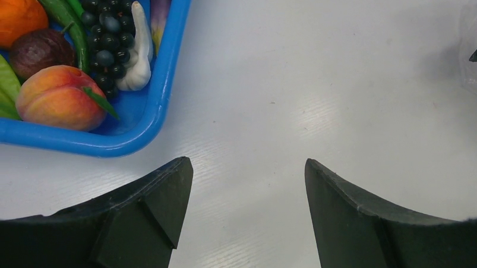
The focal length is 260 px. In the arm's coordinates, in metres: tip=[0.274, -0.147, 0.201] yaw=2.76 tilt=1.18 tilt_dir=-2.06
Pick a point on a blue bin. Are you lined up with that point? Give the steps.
Blue bin: pixel (121, 136)
Going straight down, the gripper lands at: (216, 187)
Gap right in the picture ≈ -0.086 m
Gap up in the picture ≈ 0.027 m
Picture right, in the arm's axes = (cos(yaw), sin(yaw)) = (cos(2.76), sin(2.76)) = (-0.928, 0.372)
Picture up, in the arm's axes = (-sin(yaw), cos(yaw)) = (-0.372, -0.928)
Move = gap right × picture right + gap up × picture up = -0.086 × (-0.928, 0.372) + 0.027 × (-0.372, -0.928) = (0.070, -0.057) m
New position = tip + move = (0.274, -0.147) + (0.070, -0.057) = (0.344, -0.204) m
Length of the move = √(0.070² + (-0.057)²) = 0.090 m
Lined up (within 0.02 m)? 0.090 ≥ 0.02, so no
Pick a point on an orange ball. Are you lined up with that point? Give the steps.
Orange ball: pixel (23, 15)
Going straight down, the gripper lands at: (216, 187)
Gap right in the picture ≈ -0.220 m
Gap up in the picture ≈ 0.172 m
Picture right, in the arm's axes = (cos(yaw), sin(yaw)) = (cos(2.76), sin(2.76)) = (-0.928, 0.372)
Picture up, in the arm's axes = (-sin(yaw), cos(yaw)) = (-0.372, -0.928)
Move = gap right × picture right + gap up × picture up = -0.220 × (-0.928, 0.372) + 0.172 × (-0.372, -0.928) = (0.140, -0.241) m
New position = tip + move = (0.274, -0.147) + (0.140, -0.241) = (0.414, -0.388) m
Length of the move = √(0.140² + (-0.241)²) = 0.279 m
Lined up (within 0.02 m)? 0.279 ≥ 0.02, so no
